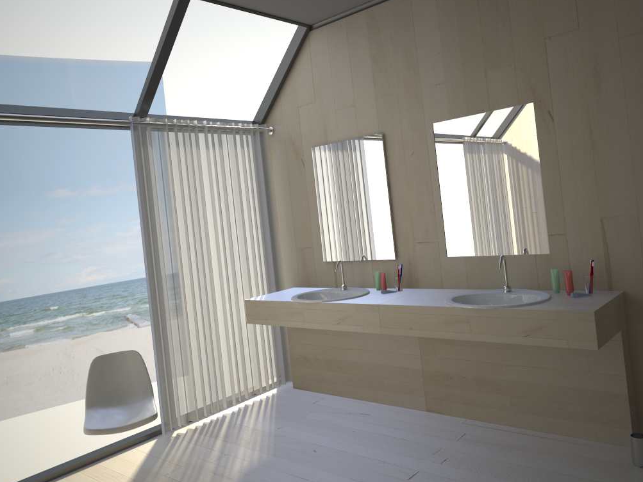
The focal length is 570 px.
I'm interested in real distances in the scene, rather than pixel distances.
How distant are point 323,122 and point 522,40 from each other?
1555 mm

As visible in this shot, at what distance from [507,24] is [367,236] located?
5.40 feet

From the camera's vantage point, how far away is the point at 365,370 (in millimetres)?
4029

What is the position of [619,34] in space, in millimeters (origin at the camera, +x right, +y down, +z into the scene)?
(1528, -1059, 2851)

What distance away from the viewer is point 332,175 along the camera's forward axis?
13.7 feet

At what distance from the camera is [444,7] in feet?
11.4

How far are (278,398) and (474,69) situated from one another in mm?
2715

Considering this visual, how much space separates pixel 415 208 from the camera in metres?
3.77

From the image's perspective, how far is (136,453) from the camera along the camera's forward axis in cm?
357

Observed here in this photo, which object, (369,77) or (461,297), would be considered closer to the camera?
(461,297)

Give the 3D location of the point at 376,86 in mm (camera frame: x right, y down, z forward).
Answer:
(380, -1063, 3858)

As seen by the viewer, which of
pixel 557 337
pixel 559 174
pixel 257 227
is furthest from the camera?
pixel 257 227

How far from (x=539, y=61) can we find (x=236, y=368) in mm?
2872

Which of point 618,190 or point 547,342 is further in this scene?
point 618,190

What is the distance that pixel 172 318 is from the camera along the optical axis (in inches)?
151

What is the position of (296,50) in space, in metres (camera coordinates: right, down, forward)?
(-0.19, -1.45, 4.25)

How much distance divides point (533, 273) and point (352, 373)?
1497 millimetres

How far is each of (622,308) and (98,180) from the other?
12554 mm

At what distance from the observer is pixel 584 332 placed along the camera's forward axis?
104 inches

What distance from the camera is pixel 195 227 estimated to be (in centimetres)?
400

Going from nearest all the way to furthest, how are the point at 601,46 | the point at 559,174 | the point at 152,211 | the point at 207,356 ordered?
the point at 601,46, the point at 559,174, the point at 152,211, the point at 207,356

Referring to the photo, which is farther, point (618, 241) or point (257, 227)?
point (257, 227)

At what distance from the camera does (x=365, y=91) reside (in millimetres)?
3922
